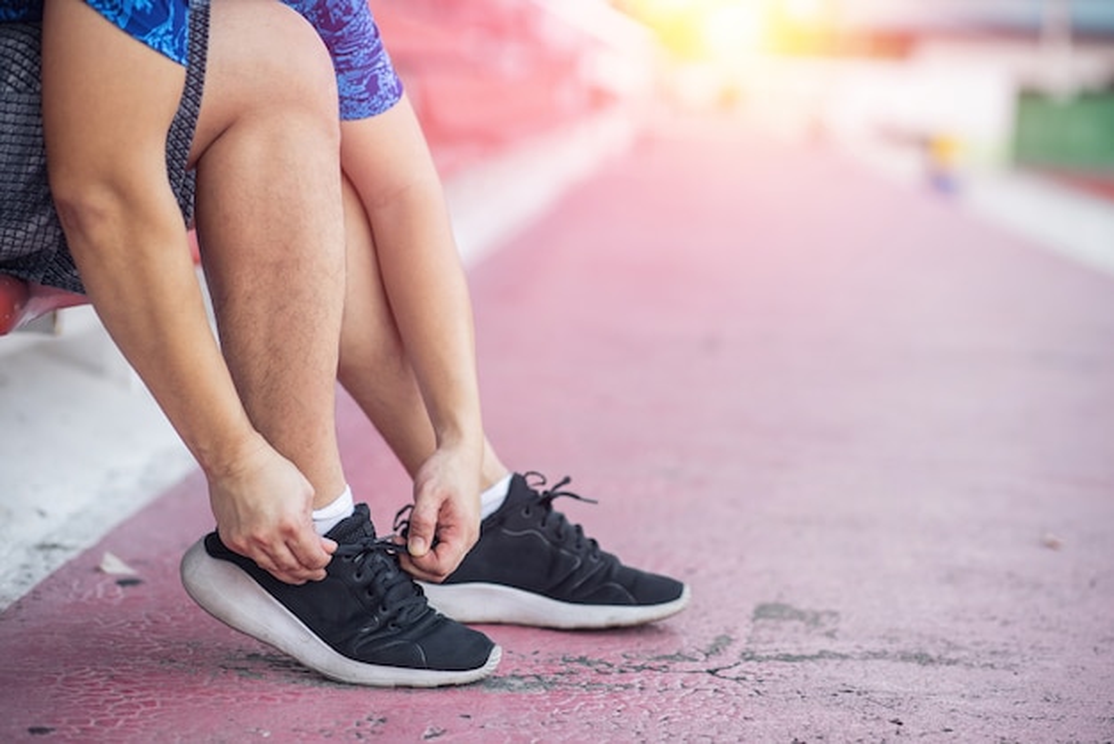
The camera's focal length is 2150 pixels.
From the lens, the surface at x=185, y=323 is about 1.65 m away.
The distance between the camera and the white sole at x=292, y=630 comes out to 1.81 m.
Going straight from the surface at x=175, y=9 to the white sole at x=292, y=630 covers 0.53 m.
